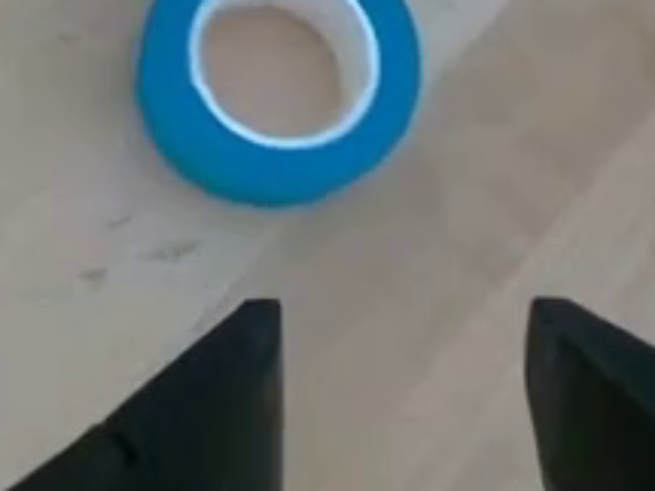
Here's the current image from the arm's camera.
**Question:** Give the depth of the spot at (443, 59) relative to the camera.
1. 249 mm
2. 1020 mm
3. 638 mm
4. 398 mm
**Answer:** 1

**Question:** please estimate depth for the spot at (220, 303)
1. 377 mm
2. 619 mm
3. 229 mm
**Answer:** 3

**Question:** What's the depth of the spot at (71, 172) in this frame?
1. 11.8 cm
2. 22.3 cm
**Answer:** 2

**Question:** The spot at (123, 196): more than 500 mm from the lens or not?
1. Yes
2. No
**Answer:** 2

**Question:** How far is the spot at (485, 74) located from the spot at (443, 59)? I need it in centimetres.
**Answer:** 1.2 cm

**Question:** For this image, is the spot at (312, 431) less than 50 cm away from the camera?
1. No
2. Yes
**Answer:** 2

